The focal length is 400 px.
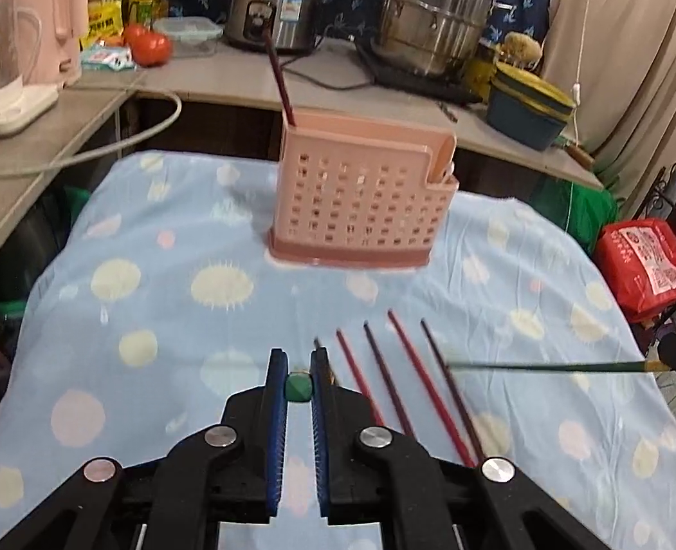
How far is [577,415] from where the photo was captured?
0.35 m

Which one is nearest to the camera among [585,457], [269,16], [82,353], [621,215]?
[82,353]

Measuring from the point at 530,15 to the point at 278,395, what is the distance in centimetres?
134.7

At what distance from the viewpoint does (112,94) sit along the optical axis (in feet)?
1.65

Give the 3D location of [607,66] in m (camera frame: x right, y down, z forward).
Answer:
(0.916, -0.660, 0.948)

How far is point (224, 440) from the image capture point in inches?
2.87

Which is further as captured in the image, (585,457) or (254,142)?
(254,142)

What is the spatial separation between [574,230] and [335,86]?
0.76 m

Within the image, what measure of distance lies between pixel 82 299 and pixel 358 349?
10.49 inches

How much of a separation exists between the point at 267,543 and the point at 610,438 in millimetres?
357

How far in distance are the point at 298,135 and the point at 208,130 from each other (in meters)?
0.56

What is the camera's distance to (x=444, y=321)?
1.328ft

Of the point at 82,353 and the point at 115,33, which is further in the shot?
the point at 115,33

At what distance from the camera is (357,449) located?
7.5 cm

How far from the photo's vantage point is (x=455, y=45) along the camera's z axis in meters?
0.80

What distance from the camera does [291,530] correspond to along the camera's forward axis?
0.766 feet

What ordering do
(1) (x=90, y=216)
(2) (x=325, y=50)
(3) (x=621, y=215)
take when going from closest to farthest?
(1) (x=90, y=216), (2) (x=325, y=50), (3) (x=621, y=215)

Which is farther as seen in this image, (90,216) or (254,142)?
(254,142)

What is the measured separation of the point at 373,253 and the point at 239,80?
0.51 metres

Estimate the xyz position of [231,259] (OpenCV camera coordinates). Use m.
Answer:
(-0.111, -0.016, 0.402)

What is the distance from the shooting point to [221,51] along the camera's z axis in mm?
826

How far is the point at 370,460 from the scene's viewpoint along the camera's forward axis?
2.86 inches

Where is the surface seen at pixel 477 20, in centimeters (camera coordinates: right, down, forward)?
(34.9, -59.3, 75.7)
